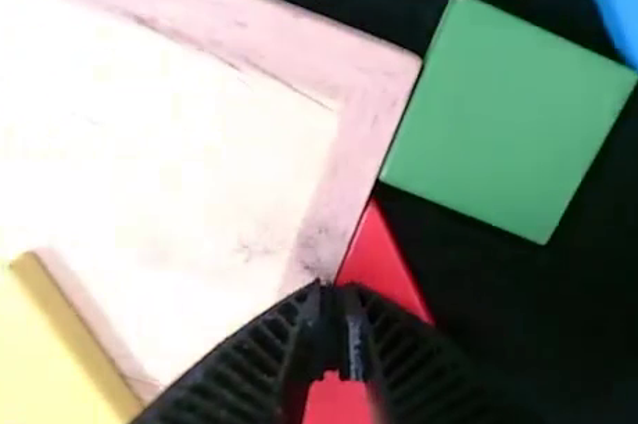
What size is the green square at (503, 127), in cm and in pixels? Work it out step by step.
Real size ≈ 3.5 cm
Endpoints: (465, 213), (547, 31)
Size in pixels = √((547 − 465)² + (213 − 31)²) = 200 px
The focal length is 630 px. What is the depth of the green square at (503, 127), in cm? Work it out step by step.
Depth = focal length × real size ÷ size in pixels = 630 × 3.5 ÷ 200 = 11.0 cm
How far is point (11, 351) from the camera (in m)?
0.127
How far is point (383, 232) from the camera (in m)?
0.124
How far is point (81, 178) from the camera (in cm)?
12.2
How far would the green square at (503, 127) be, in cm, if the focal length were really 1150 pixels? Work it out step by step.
Depth = focal length × real size ÷ size in pixels = 1150 × 3.5 ÷ 200 = 20.1 cm
